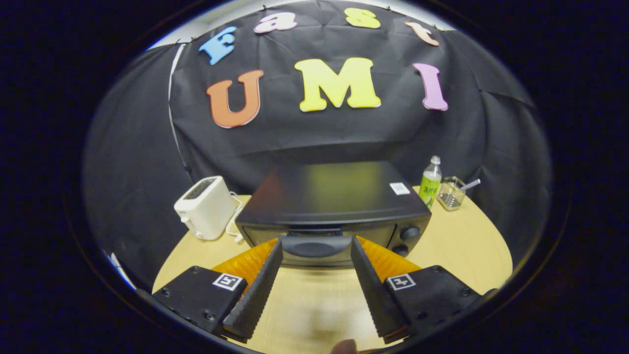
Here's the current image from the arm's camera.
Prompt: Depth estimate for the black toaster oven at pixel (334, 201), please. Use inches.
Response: The black toaster oven at pixel (334, 201) sits about 9.9 in away.

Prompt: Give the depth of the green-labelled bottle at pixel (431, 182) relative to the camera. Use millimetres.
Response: Its depth is about 370 mm.

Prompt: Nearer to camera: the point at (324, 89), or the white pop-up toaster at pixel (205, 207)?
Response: The white pop-up toaster at pixel (205, 207), by the look of it.

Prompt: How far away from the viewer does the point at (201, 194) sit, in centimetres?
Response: It's about 37.6 cm away.

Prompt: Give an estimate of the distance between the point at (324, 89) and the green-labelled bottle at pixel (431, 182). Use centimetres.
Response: It's about 57.4 cm.

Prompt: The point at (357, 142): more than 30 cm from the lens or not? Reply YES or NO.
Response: YES

